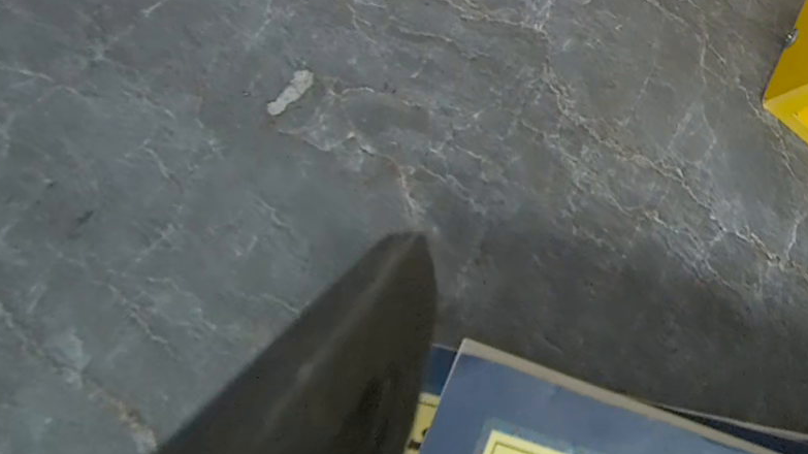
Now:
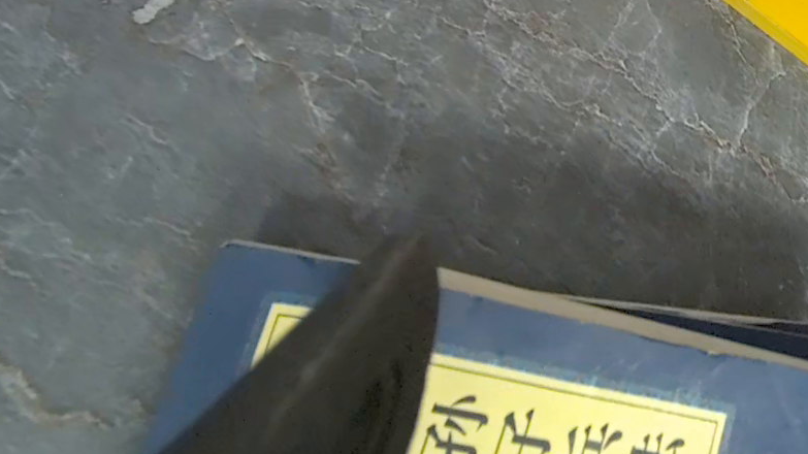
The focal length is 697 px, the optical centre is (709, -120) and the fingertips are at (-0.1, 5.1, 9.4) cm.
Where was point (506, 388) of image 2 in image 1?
out of view
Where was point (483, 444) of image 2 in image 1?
out of view
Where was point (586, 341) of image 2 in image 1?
[651, 437]
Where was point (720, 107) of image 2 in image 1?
[770, 220]
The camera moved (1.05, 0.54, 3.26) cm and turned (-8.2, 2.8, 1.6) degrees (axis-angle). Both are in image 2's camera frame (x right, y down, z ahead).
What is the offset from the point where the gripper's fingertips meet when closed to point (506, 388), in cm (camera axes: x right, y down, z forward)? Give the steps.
In image 1: out of view, so can't triangulate
Depth: about 18.1 cm
Right of the camera: about -5.3 cm
Down from the camera: about 12.4 cm
Offset = (right, down, depth) - fingertips = (-5.3, 12.4, 18.1) - (-0.1, 5.1, 9.4) = (-5.2, 7.3, 8.7) cm
Would the fingertips close on that exact spot? no
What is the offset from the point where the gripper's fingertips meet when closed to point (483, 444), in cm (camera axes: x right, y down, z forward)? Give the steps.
In image 1: out of view, so can't triangulate
Depth: about 17.8 cm
Right of the camera: about -5.8 cm
Down from the camera: about 13.5 cm
Offset = (right, down, depth) - fingertips = (-5.8, 13.5, 17.8) - (-0.1, 5.1, 9.4) = (-5.7, 8.4, 8.4) cm
Would the fingertips close on that exact spot? no
